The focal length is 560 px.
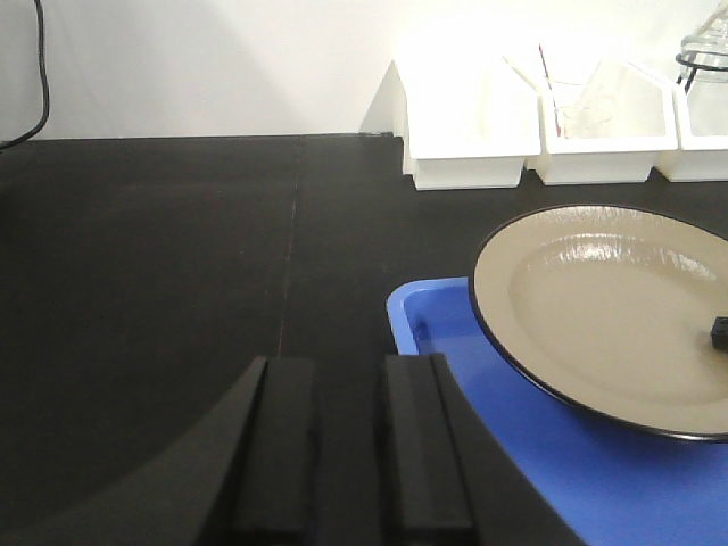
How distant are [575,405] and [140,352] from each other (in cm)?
33.0

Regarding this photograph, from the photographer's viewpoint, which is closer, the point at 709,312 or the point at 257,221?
the point at 709,312

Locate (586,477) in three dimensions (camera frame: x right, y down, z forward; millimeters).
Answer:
(149, 144, 356)

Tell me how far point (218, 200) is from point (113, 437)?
1.142ft

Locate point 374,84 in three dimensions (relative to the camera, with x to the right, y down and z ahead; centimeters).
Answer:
(3.7, -24.2, 82.4)

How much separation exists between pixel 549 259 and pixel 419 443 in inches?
14.56

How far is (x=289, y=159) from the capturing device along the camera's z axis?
0.778 metres

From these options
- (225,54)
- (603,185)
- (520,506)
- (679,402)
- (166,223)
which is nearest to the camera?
(520,506)

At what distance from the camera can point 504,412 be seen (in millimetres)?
400

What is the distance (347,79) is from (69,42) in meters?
0.381

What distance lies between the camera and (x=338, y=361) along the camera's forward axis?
0.449m

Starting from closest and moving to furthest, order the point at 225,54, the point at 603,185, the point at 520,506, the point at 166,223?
the point at 520,506
the point at 166,223
the point at 603,185
the point at 225,54

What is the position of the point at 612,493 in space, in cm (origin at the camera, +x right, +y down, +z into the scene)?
(16.1, 15.0, 34.6)

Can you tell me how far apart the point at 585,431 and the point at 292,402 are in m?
0.348

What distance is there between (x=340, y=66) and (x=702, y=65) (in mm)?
463

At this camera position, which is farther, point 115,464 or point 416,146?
point 416,146

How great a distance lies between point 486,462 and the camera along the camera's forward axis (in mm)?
83

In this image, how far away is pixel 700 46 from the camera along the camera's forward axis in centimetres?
69.1

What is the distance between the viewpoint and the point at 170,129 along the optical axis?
0.839 m

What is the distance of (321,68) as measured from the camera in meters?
0.806

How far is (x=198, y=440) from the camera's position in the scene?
0.281 feet

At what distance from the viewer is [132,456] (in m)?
0.376
